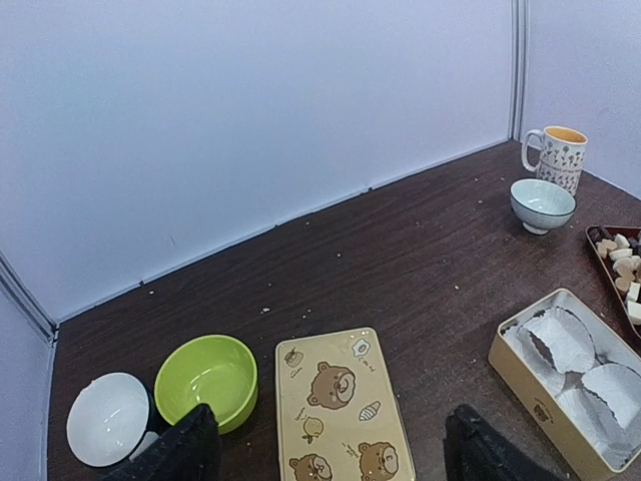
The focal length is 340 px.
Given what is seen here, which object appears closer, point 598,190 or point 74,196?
point 74,196

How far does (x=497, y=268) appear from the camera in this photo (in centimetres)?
43.3

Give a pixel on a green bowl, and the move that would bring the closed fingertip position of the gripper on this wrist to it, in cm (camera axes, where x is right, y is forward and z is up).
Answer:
(207,379), offset (-13.8, 25.0, -9.0)

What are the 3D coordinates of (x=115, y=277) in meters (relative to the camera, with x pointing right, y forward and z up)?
(-0.380, 0.516, -0.046)

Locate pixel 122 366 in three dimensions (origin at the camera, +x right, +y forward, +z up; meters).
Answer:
(-0.283, 0.383, -0.157)

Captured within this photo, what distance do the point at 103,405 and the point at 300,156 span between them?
48.7 cm

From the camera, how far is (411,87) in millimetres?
606

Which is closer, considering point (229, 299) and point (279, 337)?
point (279, 337)

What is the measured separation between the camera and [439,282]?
1.413 ft

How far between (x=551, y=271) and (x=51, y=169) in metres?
0.754

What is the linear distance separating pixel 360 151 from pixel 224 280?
13.61 inches

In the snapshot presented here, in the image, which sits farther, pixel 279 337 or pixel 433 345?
pixel 279 337

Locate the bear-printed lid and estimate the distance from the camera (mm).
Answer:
(336,406), 305 mm

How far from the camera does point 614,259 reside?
37.9 cm

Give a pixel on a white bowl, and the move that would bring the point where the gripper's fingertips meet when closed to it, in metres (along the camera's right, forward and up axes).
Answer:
(106, 419), offset (-0.250, 0.194, -0.134)

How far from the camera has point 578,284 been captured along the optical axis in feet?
1.243

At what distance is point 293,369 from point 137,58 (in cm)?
46.8

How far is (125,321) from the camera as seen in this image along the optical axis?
1.483ft

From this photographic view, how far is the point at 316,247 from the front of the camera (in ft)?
1.733

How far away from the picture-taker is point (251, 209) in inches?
22.99
